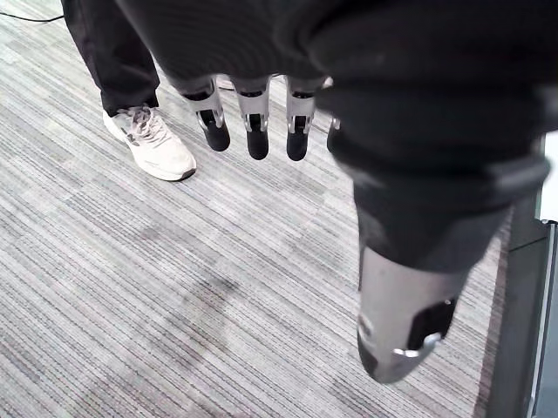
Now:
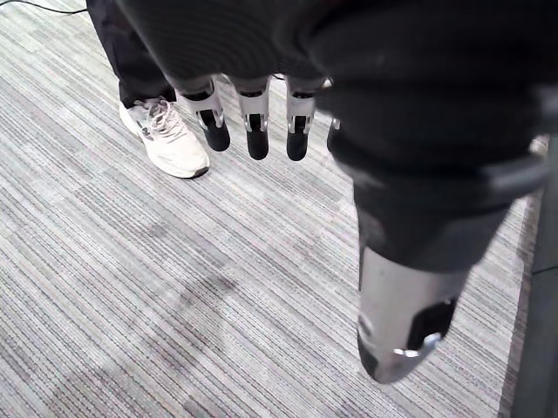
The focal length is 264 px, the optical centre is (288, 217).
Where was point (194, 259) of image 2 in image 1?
[188, 258]
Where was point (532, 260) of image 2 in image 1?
[508, 239]
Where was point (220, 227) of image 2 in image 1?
[210, 226]
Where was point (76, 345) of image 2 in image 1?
[81, 346]
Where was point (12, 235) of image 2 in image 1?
[9, 246]
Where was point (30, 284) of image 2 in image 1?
[31, 292]
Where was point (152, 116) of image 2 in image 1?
[135, 122]
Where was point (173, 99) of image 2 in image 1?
[156, 105]
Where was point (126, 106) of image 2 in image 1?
[110, 115]
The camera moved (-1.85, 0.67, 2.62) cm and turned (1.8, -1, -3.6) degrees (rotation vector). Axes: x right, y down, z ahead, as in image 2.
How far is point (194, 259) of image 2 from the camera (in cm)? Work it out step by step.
Match in image 1: (188, 258)
Lens distortion: small
With the camera's turn undone = (188, 258) rotated by (-1.8, 1, 3.6) degrees = (190, 260)
Parallax in x = 190 - 194 = -4 px, too small to triangulate
Estimated depth ≈ 51.6 cm
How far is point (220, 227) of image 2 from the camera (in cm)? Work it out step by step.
Match in image 1: (210, 226)
Lens distortion: small
With the camera's turn undone = (210, 226) rotated by (-1.8, 1, 3.6) degrees = (214, 229)
Parallax in x = 214 - 220 = -6 px, too small to triangulate
Estimated depth ≈ 55.9 cm
